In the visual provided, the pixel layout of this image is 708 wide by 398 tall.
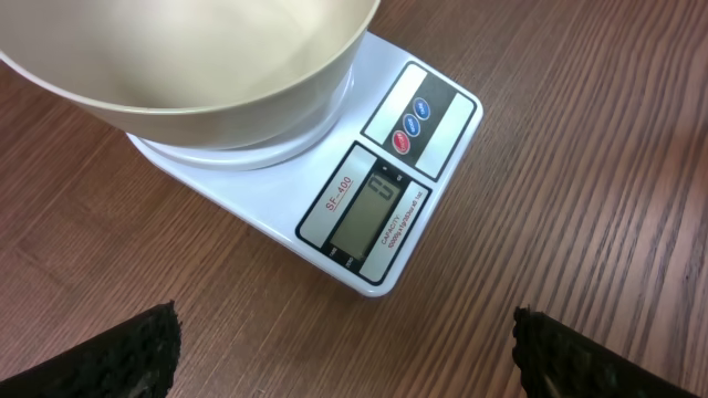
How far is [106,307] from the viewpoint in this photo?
0.195 meters

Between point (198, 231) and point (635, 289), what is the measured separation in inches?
10.91

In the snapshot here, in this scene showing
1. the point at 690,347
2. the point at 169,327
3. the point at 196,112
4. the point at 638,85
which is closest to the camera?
the point at 169,327

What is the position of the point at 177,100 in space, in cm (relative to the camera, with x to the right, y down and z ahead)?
(-9.7, -5.5, 19.5)

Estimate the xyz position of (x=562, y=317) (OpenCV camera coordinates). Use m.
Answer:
(0.127, 0.072, 0.218)

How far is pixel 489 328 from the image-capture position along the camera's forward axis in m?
0.212

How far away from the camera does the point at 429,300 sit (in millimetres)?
214

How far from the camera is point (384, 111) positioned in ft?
0.741

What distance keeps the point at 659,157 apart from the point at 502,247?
0.150 meters

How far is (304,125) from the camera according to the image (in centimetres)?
19.4

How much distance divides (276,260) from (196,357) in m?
0.066

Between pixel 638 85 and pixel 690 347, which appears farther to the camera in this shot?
pixel 638 85

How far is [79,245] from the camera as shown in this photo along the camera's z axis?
0.204 m

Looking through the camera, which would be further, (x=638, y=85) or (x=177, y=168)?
(x=638, y=85)

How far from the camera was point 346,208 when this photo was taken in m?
0.205

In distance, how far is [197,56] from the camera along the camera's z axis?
20.6 centimetres

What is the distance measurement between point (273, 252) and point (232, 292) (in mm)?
32
